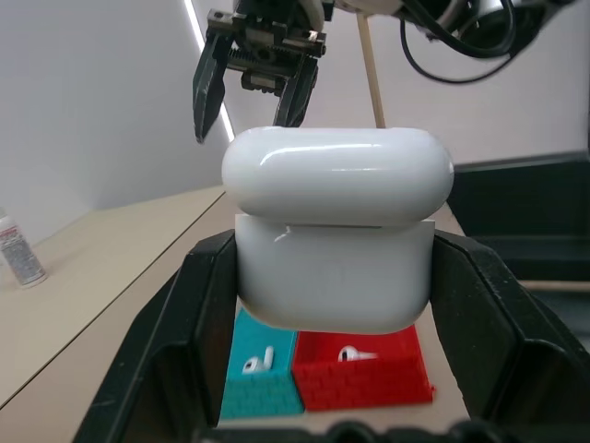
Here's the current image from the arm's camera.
Prompt: What distance separates the lid at (337, 174) from the camera, in millimetres? Leave out the unit.
Response: 76

Prompt: Which object lies further away from the lens, point (76, 347) or point (437, 196)?
Response: point (76, 347)

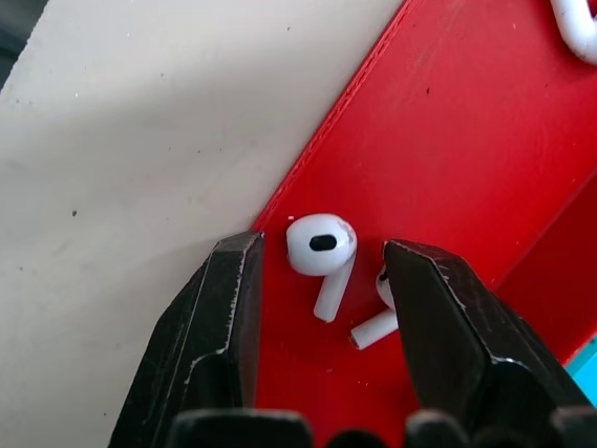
Prompt: What distance separates the tray at (468, 130) from the camera, in millimetres? Leave out the unit.
Response: 106

